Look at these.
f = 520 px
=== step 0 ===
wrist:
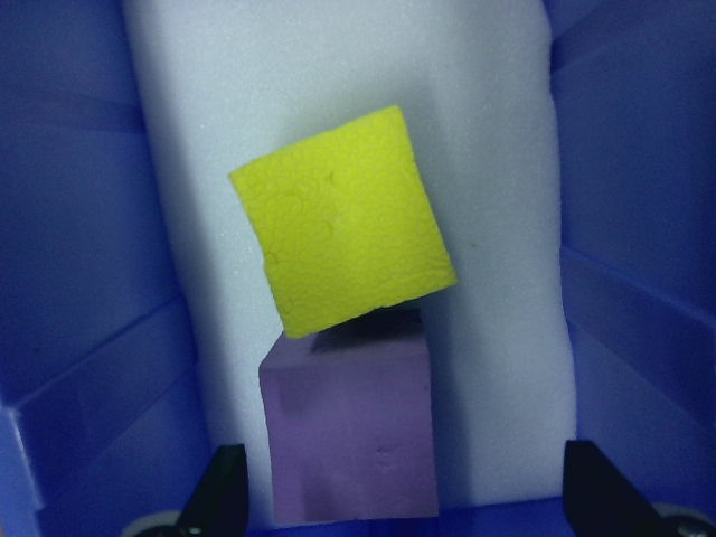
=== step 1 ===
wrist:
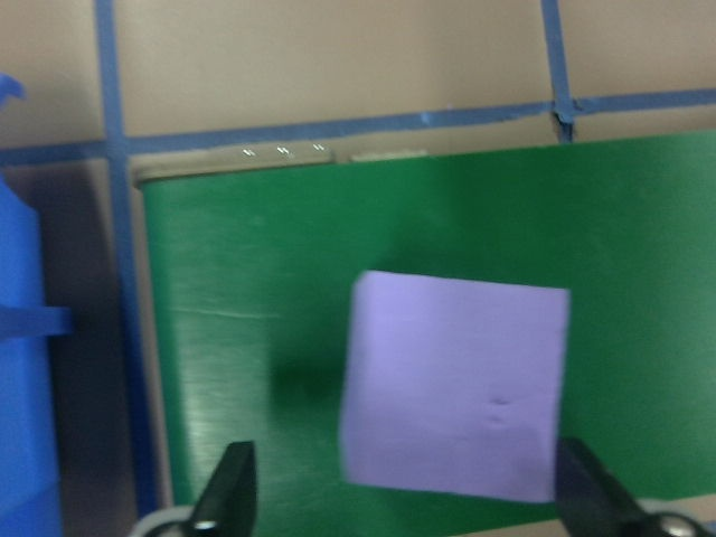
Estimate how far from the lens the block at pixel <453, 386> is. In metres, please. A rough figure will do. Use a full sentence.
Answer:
The block at pixel <453, 386> has a depth from the camera of 0.18m.
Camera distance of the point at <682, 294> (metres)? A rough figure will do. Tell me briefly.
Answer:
The point at <682, 294> lies at roughly 0.21m from the camera.
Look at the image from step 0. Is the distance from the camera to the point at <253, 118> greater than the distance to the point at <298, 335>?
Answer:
yep
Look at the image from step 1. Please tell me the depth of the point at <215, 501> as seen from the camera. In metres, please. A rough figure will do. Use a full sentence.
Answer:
From where the picture was taken, the point at <215, 501> is about 0.11m away.
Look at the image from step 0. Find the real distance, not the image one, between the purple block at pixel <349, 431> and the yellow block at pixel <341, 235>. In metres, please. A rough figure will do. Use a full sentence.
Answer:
The straight-line distance between the purple block at pixel <349, 431> and the yellow block at pixel <341, 235> is 0.07m.
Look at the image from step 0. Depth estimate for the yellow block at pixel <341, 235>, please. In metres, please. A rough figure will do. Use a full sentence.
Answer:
The picture puts the yellow block at pixel <341, 235> at a depth of 0.16m.
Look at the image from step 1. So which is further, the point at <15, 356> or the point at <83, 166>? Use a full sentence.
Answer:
Of the pair the point at <15, 356> and the point at <83, 166>, the one farther out is the point at <83, 166>.
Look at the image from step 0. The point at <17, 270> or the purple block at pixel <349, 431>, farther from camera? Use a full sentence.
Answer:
Comparing the point at <17, 270> with the purple block at pixel <349, 431>, the object at greater depth is the purple block at pixel <349, 431>.
